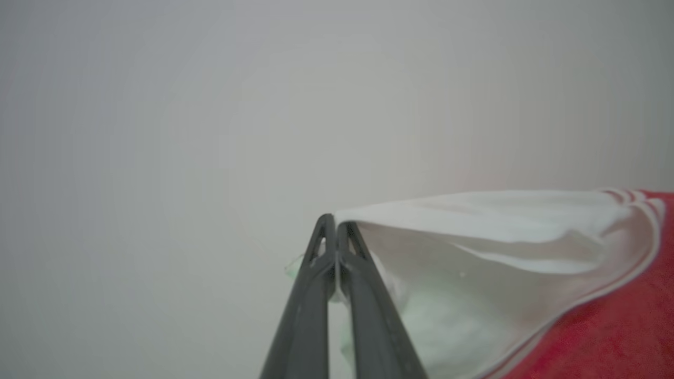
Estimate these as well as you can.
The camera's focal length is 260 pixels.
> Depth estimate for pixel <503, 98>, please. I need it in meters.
Approx. 0.320 meters.
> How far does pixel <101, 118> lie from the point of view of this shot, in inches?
Approx. 11.3 inches.
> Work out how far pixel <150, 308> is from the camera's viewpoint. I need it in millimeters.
Approx. 306 millimeters.
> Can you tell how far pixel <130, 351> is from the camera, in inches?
Approx. 11.9 inches.
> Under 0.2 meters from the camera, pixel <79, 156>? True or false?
False.
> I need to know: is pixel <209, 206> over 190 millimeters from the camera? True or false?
True.
